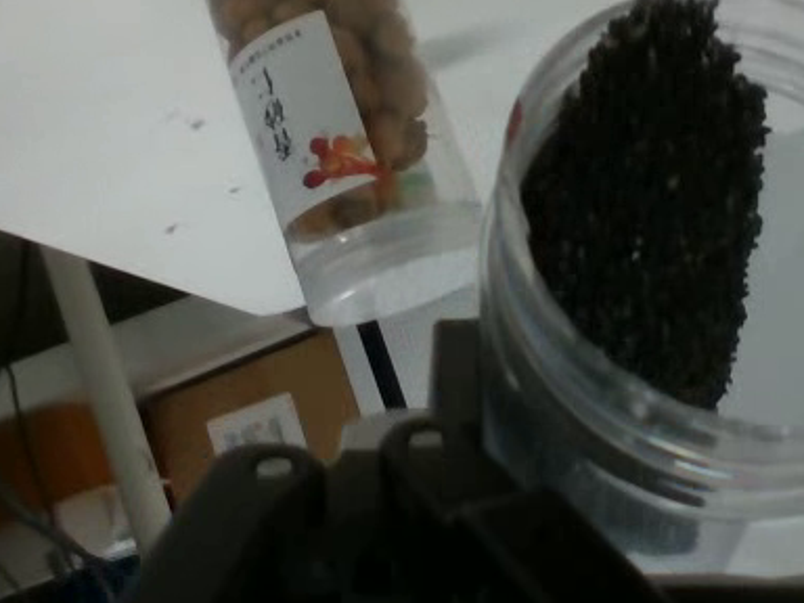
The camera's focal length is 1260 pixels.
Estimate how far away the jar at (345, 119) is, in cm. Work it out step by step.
Actual size ≈ 6.0 cm
Endpoints: (259, 148), (433, 90)
Size in pixels = √((433 - 259)² + (148 - 90)²) = 183 px
Depth = focal length · actual size / size in pixels = 1260 · 6.0 / 183 = 41.3 cm
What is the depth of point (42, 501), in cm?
129.4
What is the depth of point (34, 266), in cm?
143.4
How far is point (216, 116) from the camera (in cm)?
52.9
